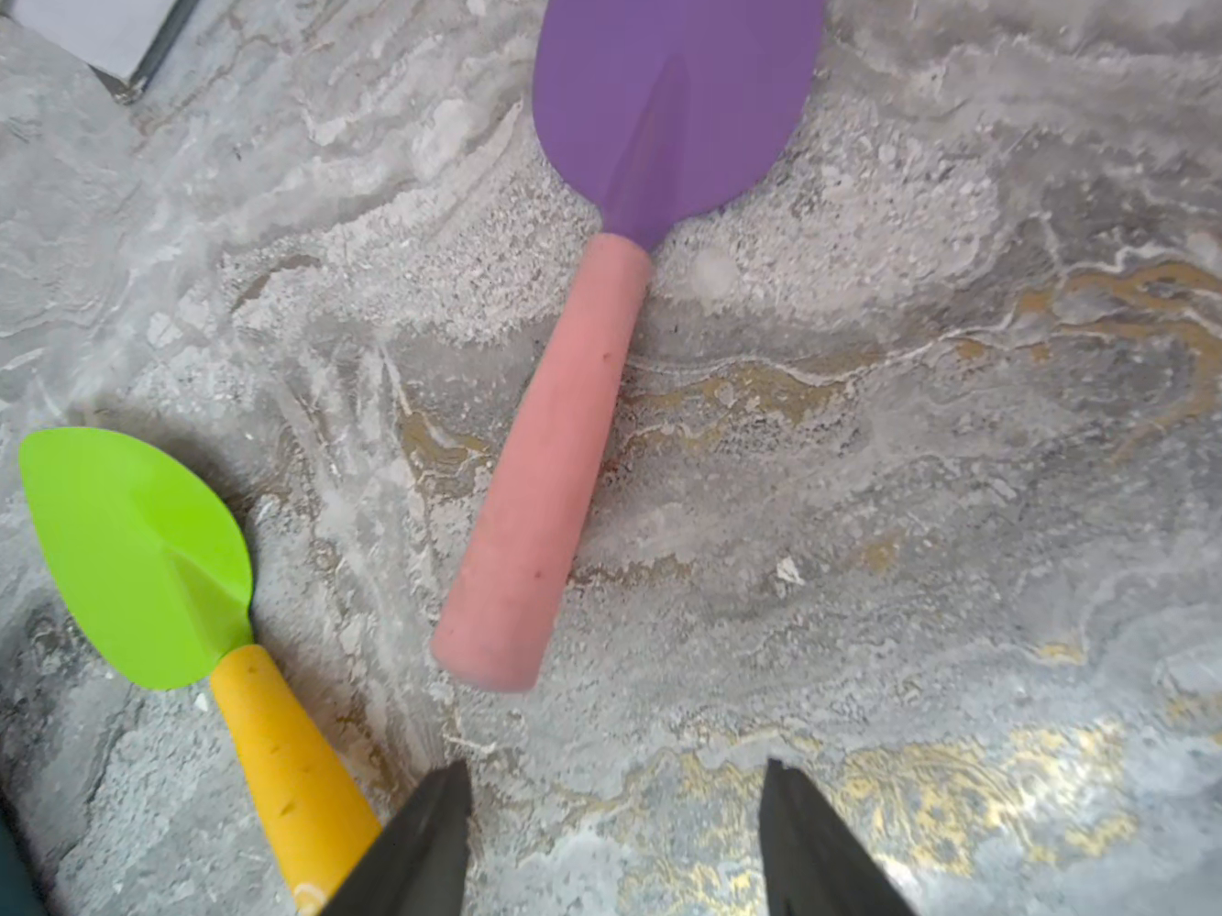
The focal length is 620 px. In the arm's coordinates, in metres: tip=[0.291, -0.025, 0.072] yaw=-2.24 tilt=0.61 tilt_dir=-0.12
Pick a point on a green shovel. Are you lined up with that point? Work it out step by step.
Green shovel: pixel (137, 557)
Going straight down, the gripper lands at: (710, 675)
Error right in the picture ≈ -0.200 m
Error up in the picture ≈ 0.020 m
Picture right, in the arm's axes = (cos(yaw), sin(yaw)) = (cos(-2.24), sin(-2.24)) = (-0.620, -0.784)
Picture up, in the arm's axes = (-sin(yaw), cos(yaw)) = (0.784, -0.620)
Move = error right × picture right + error up × picture up = -0.200 × (-0.620, -0.784) + 0.020 × (0.784, -0.620) = (0.140, 0.144) m
Target = tip + move = (0.291, -0.025) + (0.140, 0.144) = (0.431, 0.119) m
Length of the move = √(0.140² + 0.144²) = 0.201 m
Lined up (within 0.02 m)? 0.201 ≥ 0.02, so no
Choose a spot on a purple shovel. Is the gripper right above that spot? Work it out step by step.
Purple shovel: pixel (555, 442)
Going straight down, the gripper lands at: (710, 675)
Error right in the picture ≈ -0.031 m
Error up in the picture ≈ 0.055 m
Picture right, in the arm's axes = (cos(yaw), sin(yaw)) = (cos(-2.24), sin(-2.24)) = (-0.620, -0.784)
Picture up, in the arm's axes = (-sin(yaw), cos(yaw)) = (0.784, -0.620)
Move = error right × picture right + error up × picture up = -0.031 × (-0.620, -0.784) + 0.055 × (0.784, -0.620) = (0.062, -0.010) m
Target = tip + move = (0.291, -0.025) + (0.062, -0.010) = (0.353, -0.035) m
Length of the move = √(0.062² + (-0.010)²) = 0.063 m
Lined up (within 0.02 m)? 0.063 ≥ 0.02, so no
